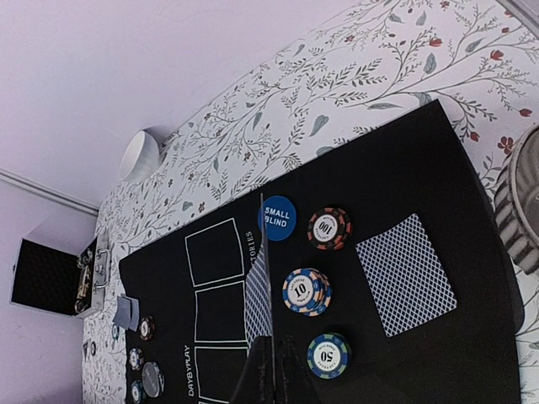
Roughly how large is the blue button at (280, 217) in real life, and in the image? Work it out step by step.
True size ≈ 4.8 cm
Opposite edges: (277, 195), (283, 239)
Size in pixels = √((283 - 277)² + (239 - 195)²) = 44 px
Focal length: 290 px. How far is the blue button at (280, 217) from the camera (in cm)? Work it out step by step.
Depth = focal length · true size / size in pixels = 290 · 4.8 / 44 = 31.6 cm
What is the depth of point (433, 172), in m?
0.21
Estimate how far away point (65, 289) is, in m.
0.69
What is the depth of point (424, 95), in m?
0.25
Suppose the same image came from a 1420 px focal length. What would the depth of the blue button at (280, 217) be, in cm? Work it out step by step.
Depth = focal length · true size / size in pixels = 1420 · 4.8 / 44 = 154.9 cm
